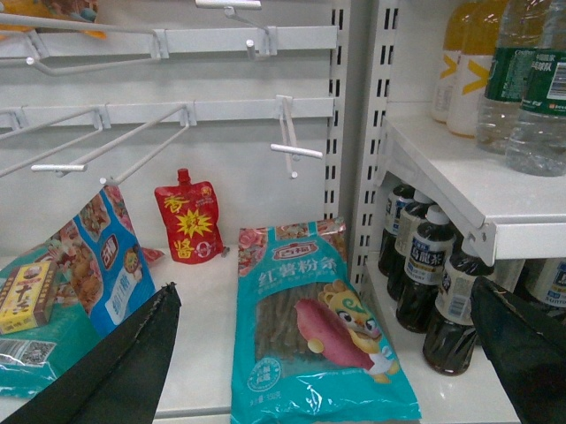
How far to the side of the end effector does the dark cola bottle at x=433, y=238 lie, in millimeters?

Just about 188 millimeters to the right.

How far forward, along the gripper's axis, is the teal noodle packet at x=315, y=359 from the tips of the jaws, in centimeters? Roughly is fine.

19 centimeters.

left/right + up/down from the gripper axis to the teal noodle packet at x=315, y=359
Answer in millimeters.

The gripper should go 20 millimeters to the right and 275 millimeters down.

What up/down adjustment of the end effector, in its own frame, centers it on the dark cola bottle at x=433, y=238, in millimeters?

The gripper's vertical error to the dark cola bottle at x=433, y=238, expressed in its own frame, is 198 millimeters down.

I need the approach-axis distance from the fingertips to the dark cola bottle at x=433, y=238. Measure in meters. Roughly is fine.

0.33 meters forward.

